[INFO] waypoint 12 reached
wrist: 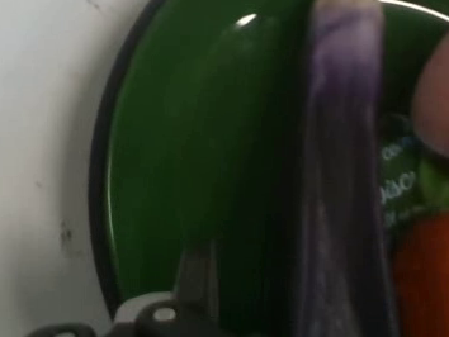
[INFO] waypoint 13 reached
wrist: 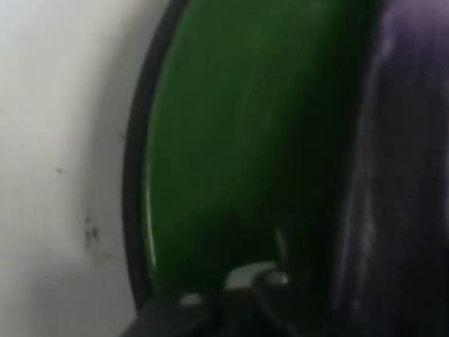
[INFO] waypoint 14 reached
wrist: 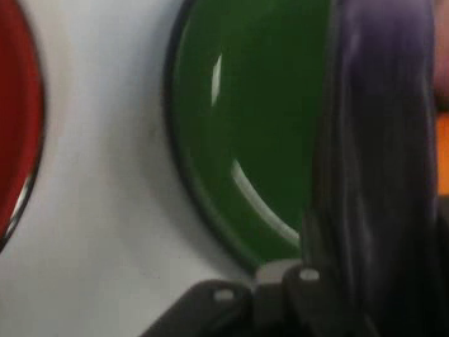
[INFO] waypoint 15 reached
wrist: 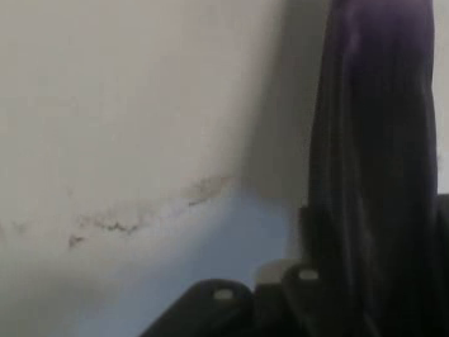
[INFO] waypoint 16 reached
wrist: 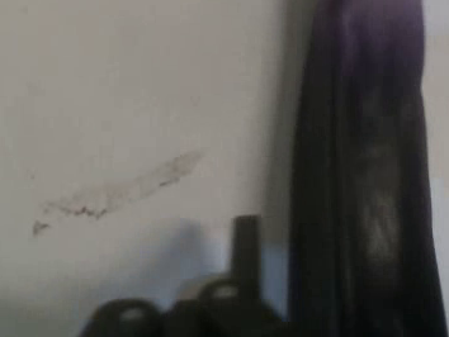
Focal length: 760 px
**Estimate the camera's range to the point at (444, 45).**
It's about 243 millimetres away.

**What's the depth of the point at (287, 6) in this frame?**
I'd say 232 millimetres.

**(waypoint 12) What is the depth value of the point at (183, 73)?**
Roughly 277 millimetres.

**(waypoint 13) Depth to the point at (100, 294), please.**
Roughly 220 millimetres.

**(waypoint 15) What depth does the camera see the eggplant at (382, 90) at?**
Depth: 176 millimetres.

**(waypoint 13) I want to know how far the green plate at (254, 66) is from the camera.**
Estimated at 229 millimetres.

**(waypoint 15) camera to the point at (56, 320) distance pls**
225 millimetres.

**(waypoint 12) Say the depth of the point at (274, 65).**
Maybe 291 millimetres.

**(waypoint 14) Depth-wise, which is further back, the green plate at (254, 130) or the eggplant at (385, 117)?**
The green plate lies farther out.

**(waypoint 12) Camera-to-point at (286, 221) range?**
Somewhere near 269 millimetres.

